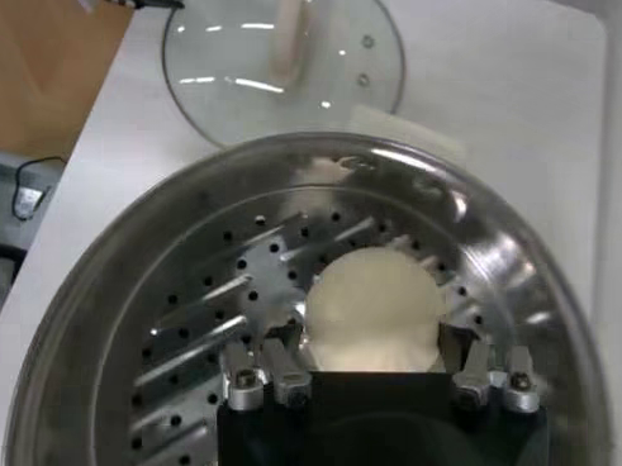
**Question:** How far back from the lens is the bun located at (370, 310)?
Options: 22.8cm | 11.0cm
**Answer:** 22.8cm

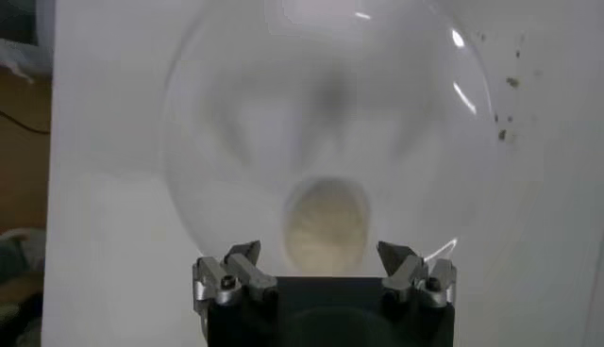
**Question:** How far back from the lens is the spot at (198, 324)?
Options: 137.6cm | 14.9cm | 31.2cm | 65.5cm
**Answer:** 31.2cm

